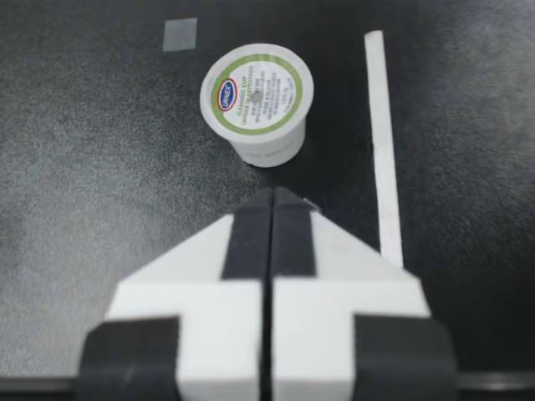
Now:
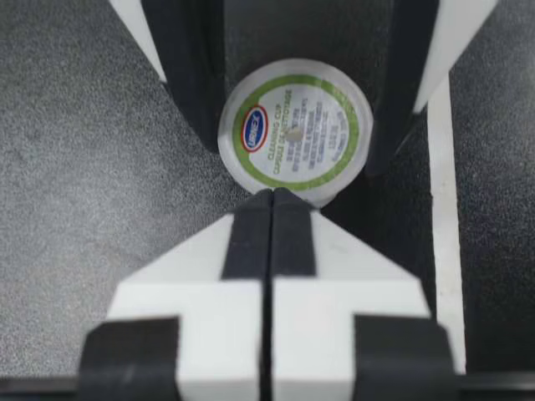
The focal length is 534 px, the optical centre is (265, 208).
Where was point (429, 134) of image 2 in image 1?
[368, 98]
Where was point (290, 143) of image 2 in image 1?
[253, 103]
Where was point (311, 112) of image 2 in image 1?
[268, 80]
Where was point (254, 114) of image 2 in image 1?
[226, 85]
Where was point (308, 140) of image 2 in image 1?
[266, 100]
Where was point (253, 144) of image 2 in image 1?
[226, 106]
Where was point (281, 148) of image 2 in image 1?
[247, 107]
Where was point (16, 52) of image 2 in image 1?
[49, 60]
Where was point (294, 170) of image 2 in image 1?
[256, 121]
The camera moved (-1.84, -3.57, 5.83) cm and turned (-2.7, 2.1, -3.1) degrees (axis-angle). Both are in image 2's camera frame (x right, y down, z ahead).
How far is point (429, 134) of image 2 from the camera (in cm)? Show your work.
Same point in image 1: (368, 98)
Lens distortion: small
Corrected for the turn = (368, 98) rotated by (2.7, -2.1, 3.1) degrees = (355, 78)
Disparity in x = 355 - 429 = -74 px
Pixels from centre = 355 - 265 = 90 px
Depth = (focal length * move right - pixels from centre * move ahead) / disparity = (534 * (-1.84) - 90 * 5.83) / (-74) = (-982.56 - 524.7) / (-74) = -1507.26 / (-74) = 20.4 cm
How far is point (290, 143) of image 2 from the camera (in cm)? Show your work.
Same point in image 1: (253, 103)
Lens distortion: small
Corrected for the turn = (253, 103) rotated by (2.7, -2.1, 3.1) degrees = (240, 75)
Disparity in y = 75 - 143 = -68 px
Pixels from centre = 75 - 208 = -133 px
Depth = (focal length * move down - pixels from centre * move ahead) / disparity = (534 * (-3.57) - (-133) * 5.83) / (-68) = (-1906.38 - (-775.39)) / (-68) = -1130.99 / (-68) = 16.6 cm
